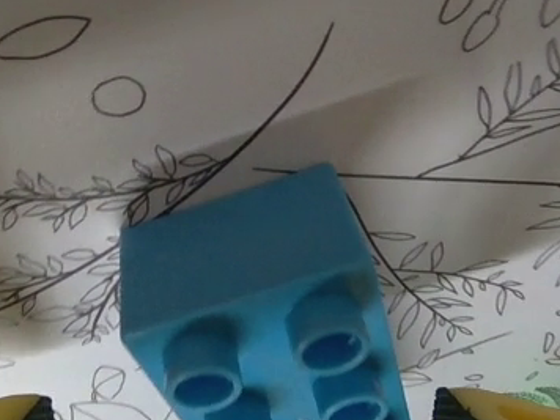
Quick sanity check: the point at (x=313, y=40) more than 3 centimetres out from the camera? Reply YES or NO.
YES

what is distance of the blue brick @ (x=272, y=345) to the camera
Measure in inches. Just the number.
3.1

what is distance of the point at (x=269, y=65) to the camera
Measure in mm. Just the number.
74

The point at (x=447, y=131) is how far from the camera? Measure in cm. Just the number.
8.6

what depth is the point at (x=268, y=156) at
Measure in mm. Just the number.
83

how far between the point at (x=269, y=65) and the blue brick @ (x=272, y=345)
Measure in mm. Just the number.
35

